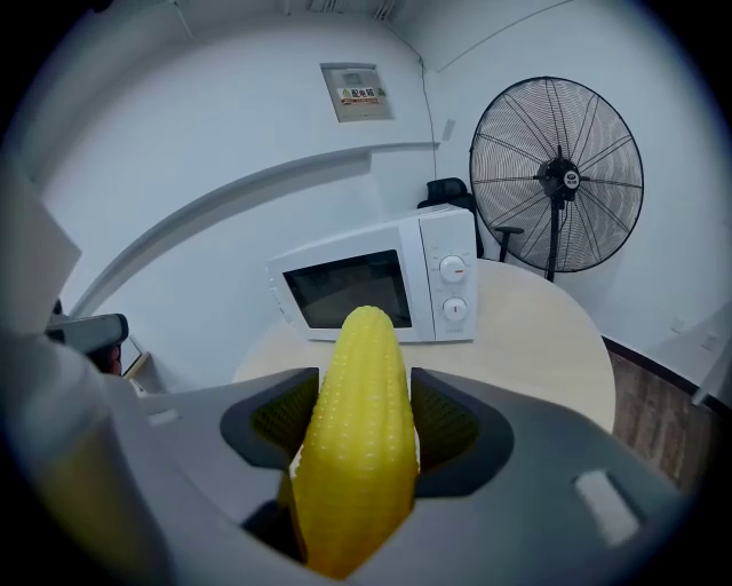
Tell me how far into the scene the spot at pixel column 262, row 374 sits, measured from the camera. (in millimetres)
395 millimetres

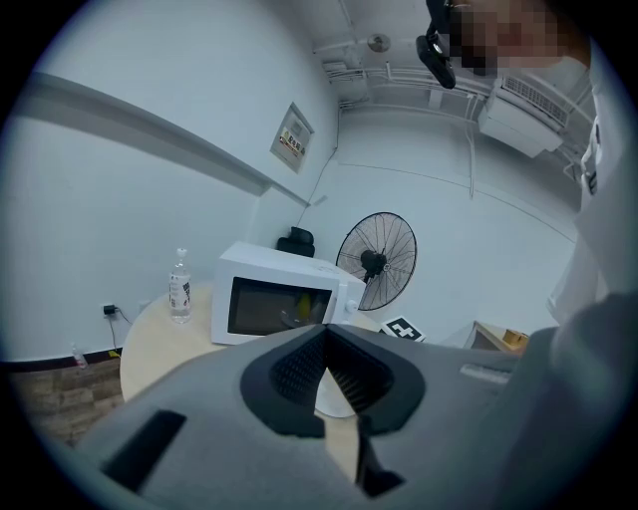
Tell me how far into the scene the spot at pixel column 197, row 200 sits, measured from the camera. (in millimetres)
816 millimetres

